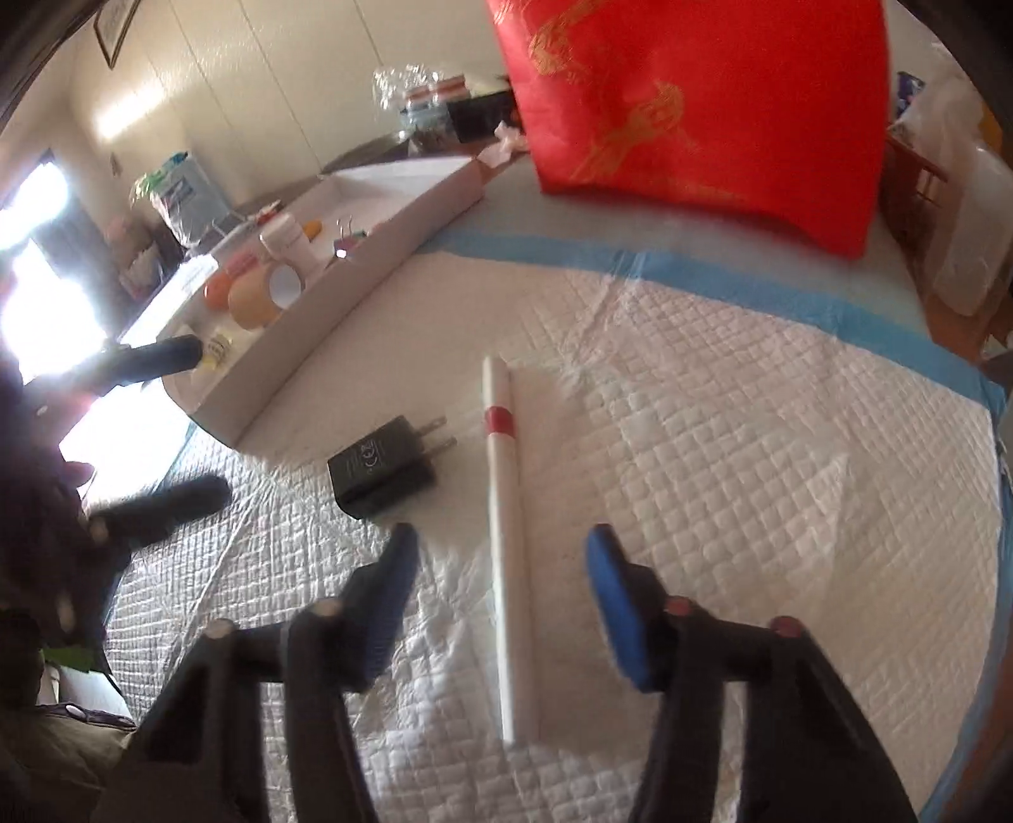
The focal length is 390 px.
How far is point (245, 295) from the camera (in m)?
0.24
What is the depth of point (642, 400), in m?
0.16
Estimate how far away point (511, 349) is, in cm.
19.5
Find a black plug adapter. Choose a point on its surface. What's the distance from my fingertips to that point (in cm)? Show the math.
Where the fingertips would meet: at (506, 535), depth ≈ 12.9 cm
Black plug adapter: at (385, 466), depth ≈ 15.1 cm
Forward = object depth - fingertip depth = 15.1 - 12.9 = 2.2 cm
Right of the fingertips ≈ -4.8 cm
Down from the fingertips ≈ -2.1 cm
Straight-line distance = √(forward² + right² + down²) = √(2.2² + (-4.8)² + (-2.1)²) = 5.7 cm
